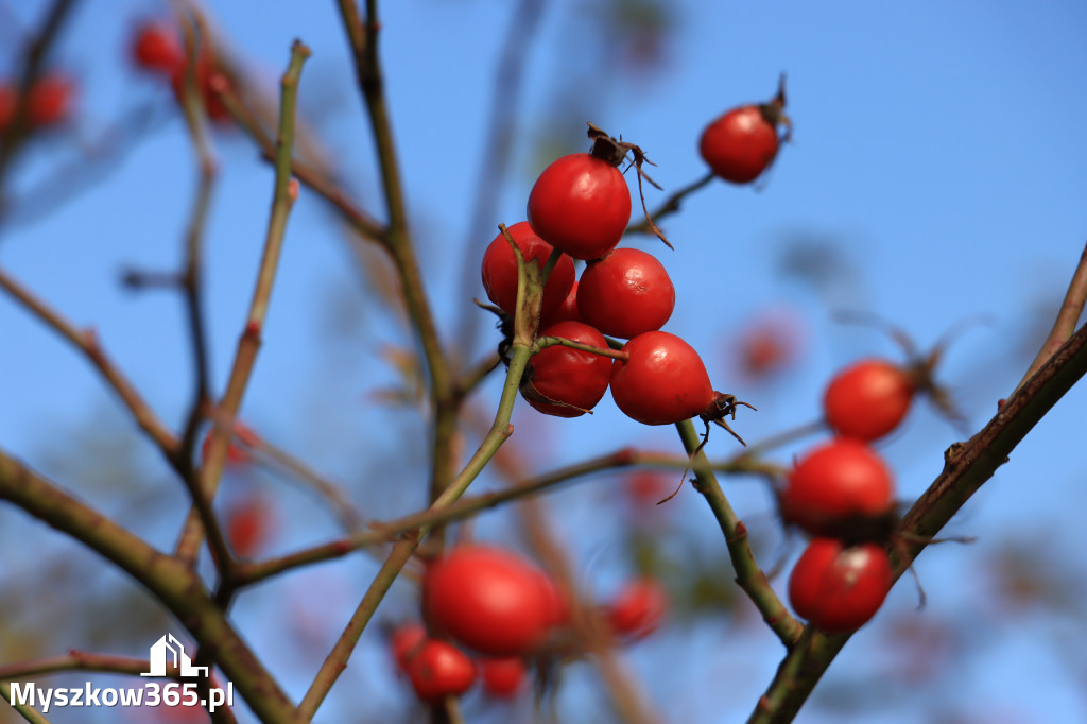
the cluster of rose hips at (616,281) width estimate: 0.04 metres
